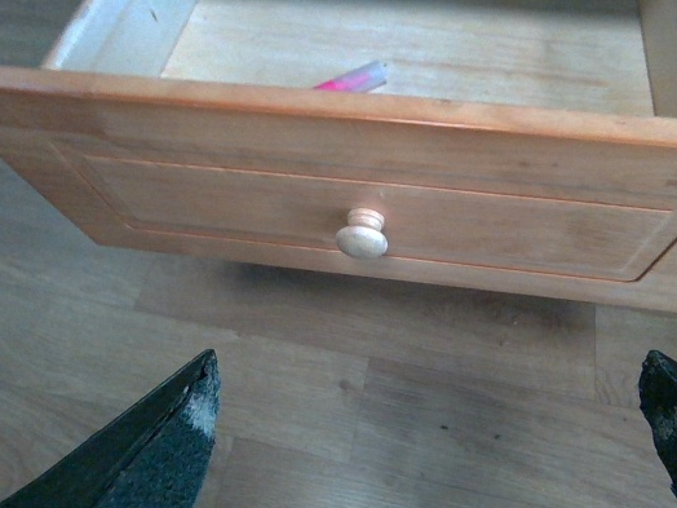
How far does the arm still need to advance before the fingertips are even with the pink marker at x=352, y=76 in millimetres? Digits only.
286
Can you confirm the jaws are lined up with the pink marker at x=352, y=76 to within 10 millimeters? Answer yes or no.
No
